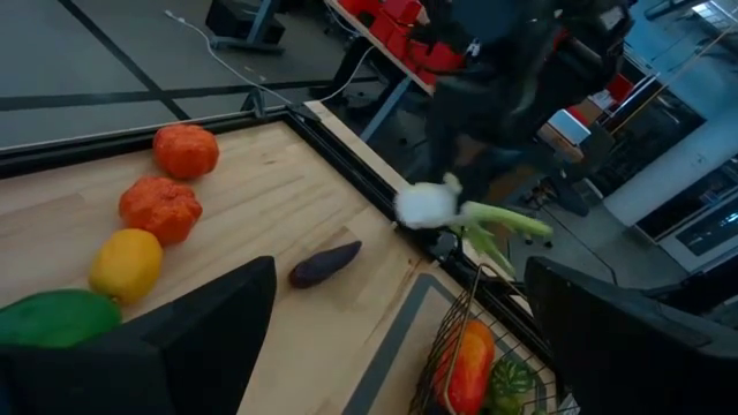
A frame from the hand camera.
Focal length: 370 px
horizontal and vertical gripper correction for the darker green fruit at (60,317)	23.1 centimetres to the left, then 10.5 centimetres down
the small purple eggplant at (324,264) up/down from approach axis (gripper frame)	18.6 centimetres down
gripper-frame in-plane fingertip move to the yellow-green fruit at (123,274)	22.8 centimetres to the left, then 10.8 centimetres down
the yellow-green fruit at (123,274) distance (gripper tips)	31.4 centimetres
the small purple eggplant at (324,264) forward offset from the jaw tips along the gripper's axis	35.5 centimetres
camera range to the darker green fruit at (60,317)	26.2 centimetres
